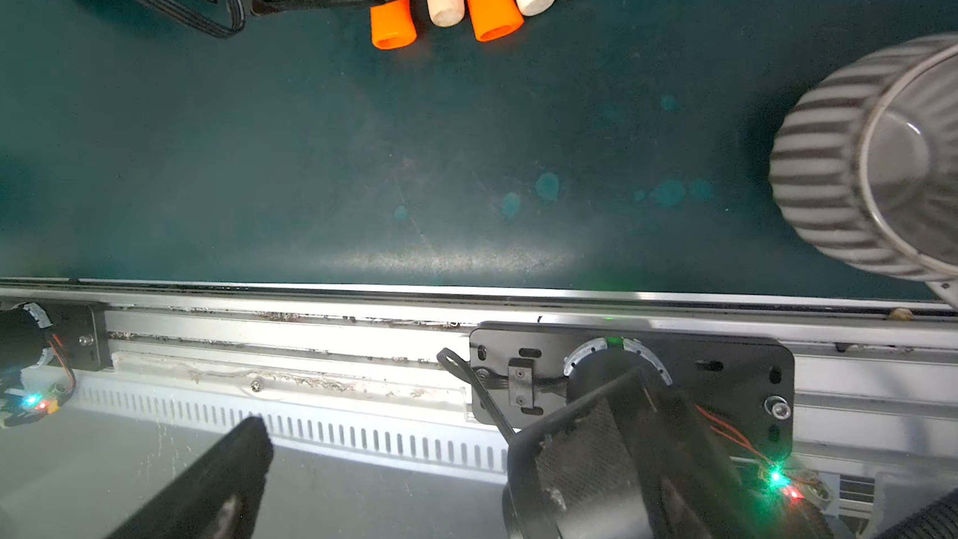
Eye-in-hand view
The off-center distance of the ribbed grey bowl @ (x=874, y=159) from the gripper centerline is 0.18 m right.
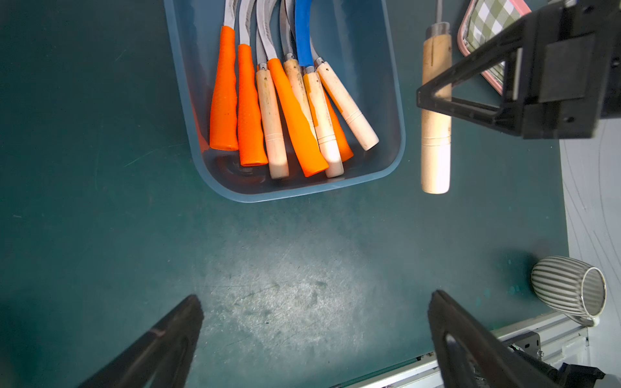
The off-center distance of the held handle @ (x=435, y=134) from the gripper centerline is 0.11 m right.
